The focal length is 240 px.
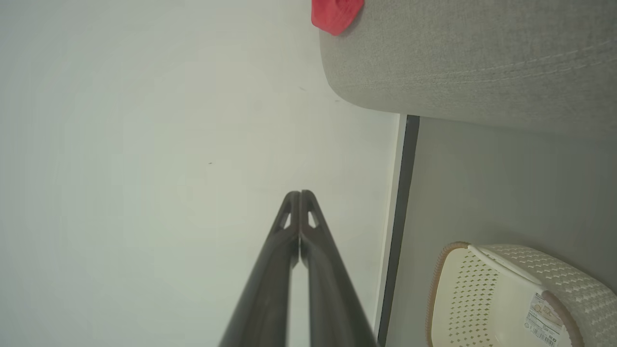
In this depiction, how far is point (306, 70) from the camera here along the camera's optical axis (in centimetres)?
56.2

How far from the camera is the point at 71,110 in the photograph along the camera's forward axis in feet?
1.587

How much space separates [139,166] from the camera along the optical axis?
0.551 meters

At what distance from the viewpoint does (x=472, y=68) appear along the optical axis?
0.523ft

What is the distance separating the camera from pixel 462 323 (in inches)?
19.53

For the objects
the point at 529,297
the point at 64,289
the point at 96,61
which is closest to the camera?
the point at 529,297

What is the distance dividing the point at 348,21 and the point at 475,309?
57.9 centimetres

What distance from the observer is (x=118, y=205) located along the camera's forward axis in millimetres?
568

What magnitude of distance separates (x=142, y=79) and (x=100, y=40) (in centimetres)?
10.1

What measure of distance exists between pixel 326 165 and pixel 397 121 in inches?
9.19

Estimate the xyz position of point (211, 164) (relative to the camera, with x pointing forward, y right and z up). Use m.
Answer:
(0.585, -0.243, 0.070)

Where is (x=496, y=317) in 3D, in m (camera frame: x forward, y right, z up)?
(0.457, 0.373, -0.251)

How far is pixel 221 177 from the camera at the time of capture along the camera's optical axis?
60.0cm

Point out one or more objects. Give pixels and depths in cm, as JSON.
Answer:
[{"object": "clothing", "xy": [335, 16], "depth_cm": 28.2}, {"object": "basket", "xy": [502, 299], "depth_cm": 44.2}, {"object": "seat", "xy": [462, 58], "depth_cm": 16.1}]

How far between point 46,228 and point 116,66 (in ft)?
1.416

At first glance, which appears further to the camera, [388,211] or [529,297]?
[388,211]

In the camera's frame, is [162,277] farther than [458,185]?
Yes

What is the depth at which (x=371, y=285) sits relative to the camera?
32.87 inches
